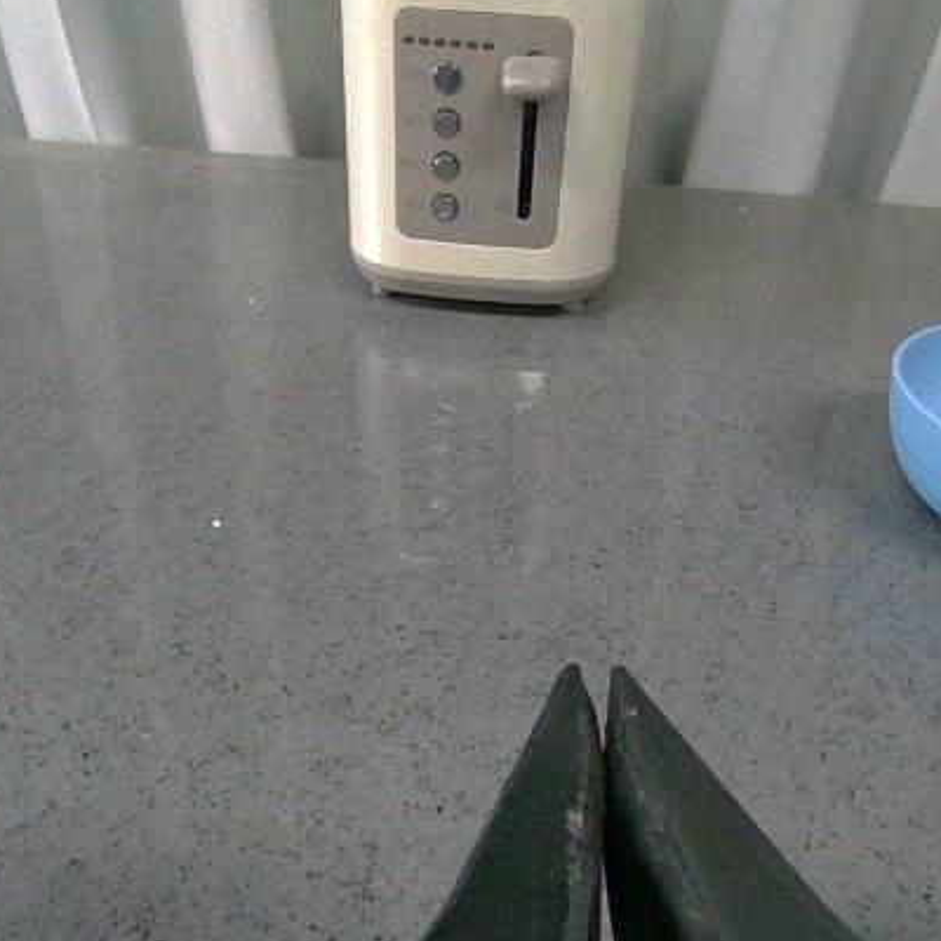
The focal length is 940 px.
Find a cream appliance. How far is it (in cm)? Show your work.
Pixel: (490, 36)
Edges: (346, 116), (629, 116)
Span in pixels = 629 - 346 = 283 px
True span: about 14.1 cm
Depth = focal length * true span / span in pixels = 940 * 14.1 / 283 = 46.8 cm
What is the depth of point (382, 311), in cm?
53.5
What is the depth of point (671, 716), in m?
0.288
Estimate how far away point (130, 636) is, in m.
0.308
